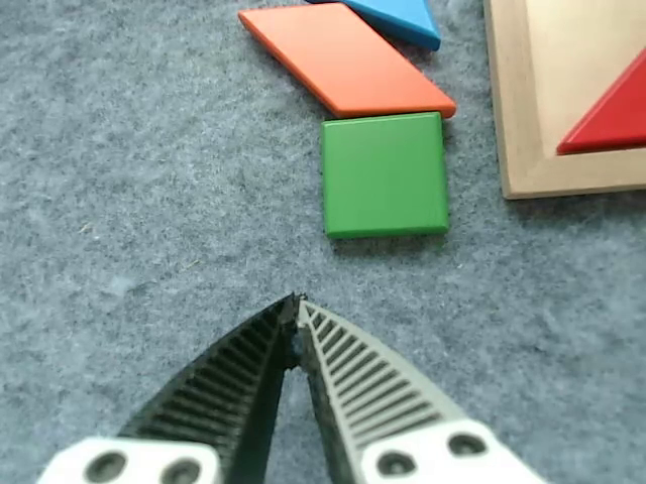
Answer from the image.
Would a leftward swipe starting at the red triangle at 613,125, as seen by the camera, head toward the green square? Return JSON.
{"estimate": "yes"}
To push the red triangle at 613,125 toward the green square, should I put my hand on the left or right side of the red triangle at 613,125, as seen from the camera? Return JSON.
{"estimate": "right"}
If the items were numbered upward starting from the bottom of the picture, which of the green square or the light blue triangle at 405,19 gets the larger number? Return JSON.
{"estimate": "the light blue triangle"}
